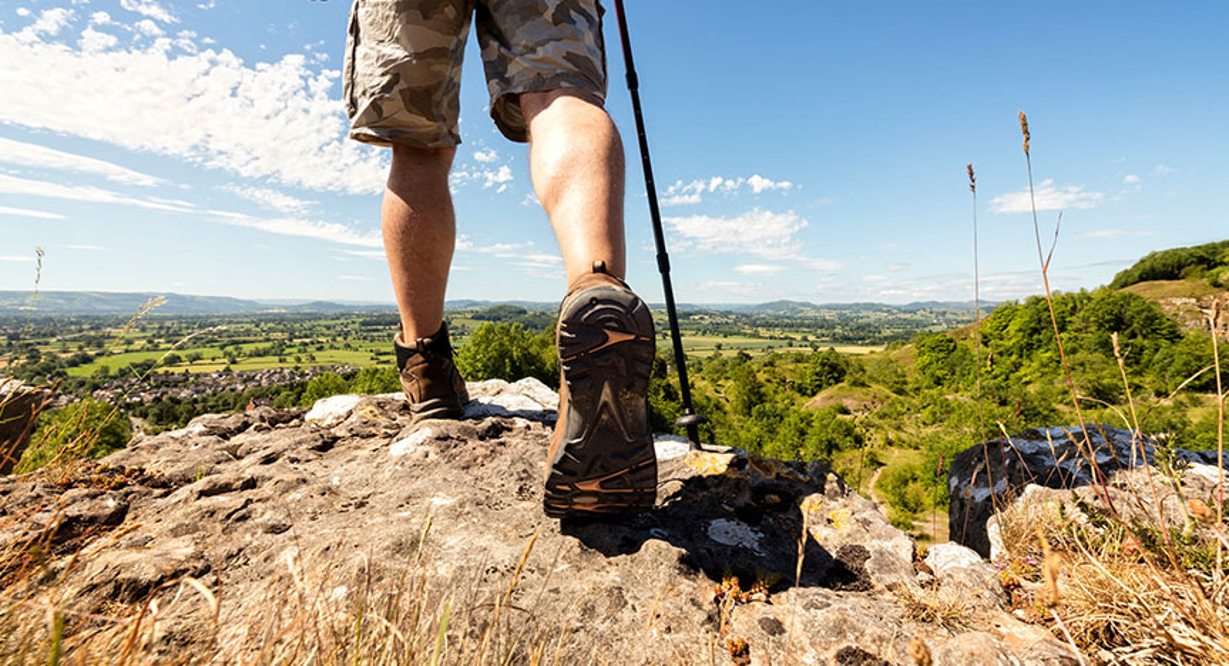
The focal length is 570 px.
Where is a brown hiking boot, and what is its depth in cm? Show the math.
Location: (601, 402)
Endpoints: (598, 513), (604, 265)
Apparent span = sqrt((604 - 598)**2 + (513 - 265)**2) = 248 px
True span ~ 31.1 cm
Depth = focal length * true span / apparent span = 570 * 31.1 / 248 = 71.5 cm
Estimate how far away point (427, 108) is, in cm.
103.9
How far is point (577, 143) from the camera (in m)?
0.81
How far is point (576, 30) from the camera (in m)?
0.91
